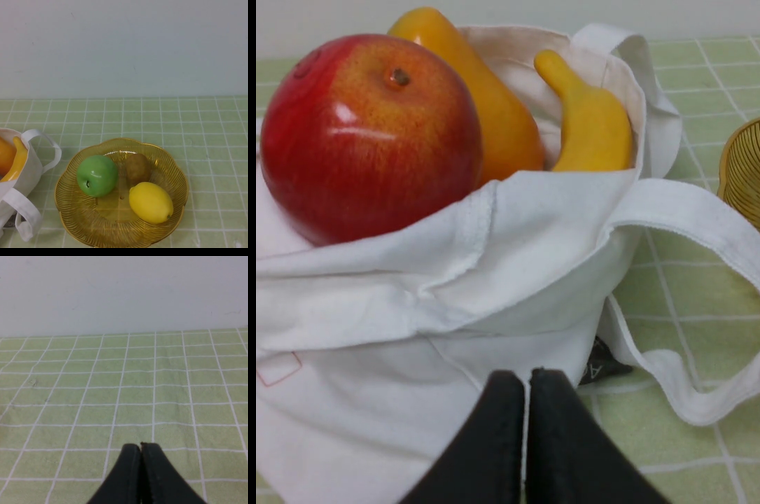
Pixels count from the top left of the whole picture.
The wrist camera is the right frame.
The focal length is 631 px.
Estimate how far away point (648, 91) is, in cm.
34.9
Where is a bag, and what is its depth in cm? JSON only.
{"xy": [397, 314], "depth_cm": 20.9}
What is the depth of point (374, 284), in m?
0.213
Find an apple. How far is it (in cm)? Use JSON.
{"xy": [370, 136], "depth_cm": 19.9}
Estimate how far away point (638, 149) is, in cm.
28.4
